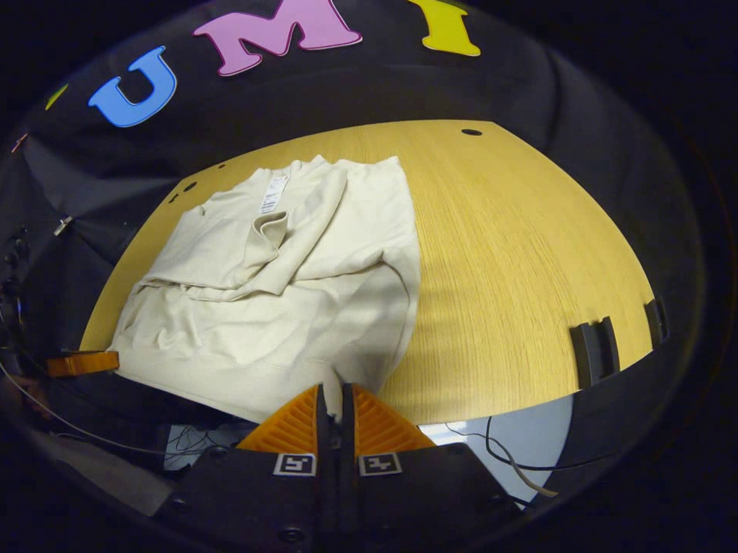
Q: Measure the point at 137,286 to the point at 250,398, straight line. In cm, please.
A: 33.3 centimeters.
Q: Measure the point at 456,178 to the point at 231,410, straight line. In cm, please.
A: 45.3 centimeters.
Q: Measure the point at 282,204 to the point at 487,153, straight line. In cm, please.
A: 42.8 centimeters.
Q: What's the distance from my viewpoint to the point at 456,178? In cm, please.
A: 36.0 centimeters.
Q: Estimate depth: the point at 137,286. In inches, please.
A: 11.2 inches.
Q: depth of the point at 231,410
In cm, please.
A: 15.4 centimeters.
